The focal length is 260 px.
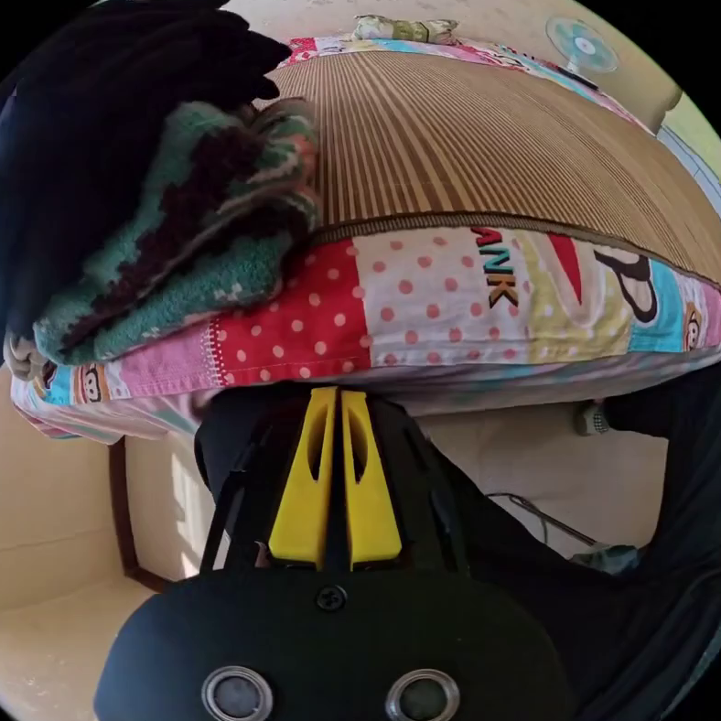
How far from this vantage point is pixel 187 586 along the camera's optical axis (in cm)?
3.5

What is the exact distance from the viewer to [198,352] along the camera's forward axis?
0.178 meters

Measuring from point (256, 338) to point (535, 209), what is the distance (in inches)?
9.64

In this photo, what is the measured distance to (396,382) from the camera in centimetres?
20.2

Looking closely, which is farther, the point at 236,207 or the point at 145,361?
the point at 145,361

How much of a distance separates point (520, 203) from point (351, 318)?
173mm

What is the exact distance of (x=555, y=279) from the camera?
0.159 meters

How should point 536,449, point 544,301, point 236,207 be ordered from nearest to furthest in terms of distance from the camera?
1. point 236,207
2. point 544,301
3. point 536,449

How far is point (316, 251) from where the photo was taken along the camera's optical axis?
0.178 meters

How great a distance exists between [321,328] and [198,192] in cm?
10.7

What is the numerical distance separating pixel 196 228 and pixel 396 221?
130 millimetres

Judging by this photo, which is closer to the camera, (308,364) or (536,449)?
(308,364)

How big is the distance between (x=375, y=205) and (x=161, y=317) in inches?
6.95

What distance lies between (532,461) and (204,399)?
0.893m

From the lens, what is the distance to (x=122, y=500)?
0.806m

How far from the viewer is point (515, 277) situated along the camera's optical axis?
16.0 centimetres

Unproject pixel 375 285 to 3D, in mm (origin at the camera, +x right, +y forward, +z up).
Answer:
(10, 165, 49)

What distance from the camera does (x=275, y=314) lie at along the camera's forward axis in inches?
6.77

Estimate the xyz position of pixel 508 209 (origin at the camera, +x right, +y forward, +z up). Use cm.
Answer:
(11.7, 16.9, 12.3)

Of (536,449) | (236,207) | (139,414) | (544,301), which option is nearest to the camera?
(236,207)

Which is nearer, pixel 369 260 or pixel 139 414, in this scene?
pixel 369 260

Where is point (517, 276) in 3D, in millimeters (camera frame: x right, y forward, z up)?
(110, 160, 62)

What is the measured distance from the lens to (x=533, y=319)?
0.163 meters
